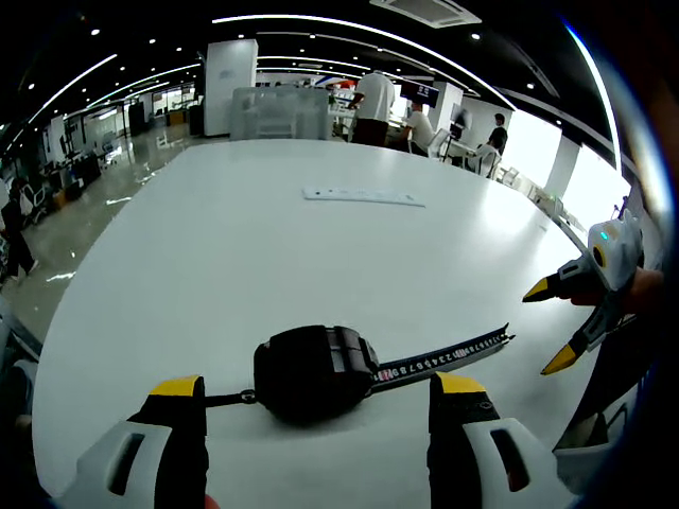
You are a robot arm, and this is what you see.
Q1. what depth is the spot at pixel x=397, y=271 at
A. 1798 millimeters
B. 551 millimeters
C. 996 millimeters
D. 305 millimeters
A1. D

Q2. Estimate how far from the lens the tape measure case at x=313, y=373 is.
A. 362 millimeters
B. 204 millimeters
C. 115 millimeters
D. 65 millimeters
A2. C

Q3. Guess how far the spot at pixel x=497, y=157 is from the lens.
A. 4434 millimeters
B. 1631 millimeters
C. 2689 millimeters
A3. C

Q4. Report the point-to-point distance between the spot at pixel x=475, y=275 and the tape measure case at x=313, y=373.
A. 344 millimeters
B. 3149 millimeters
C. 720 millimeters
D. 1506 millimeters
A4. A

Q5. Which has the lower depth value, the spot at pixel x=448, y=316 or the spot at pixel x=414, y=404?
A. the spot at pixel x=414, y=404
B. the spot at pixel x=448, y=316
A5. A

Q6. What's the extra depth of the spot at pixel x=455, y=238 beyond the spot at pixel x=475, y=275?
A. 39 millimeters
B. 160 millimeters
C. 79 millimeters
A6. C

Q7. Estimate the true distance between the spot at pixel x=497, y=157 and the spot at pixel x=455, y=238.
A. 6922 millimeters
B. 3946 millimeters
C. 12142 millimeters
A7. B

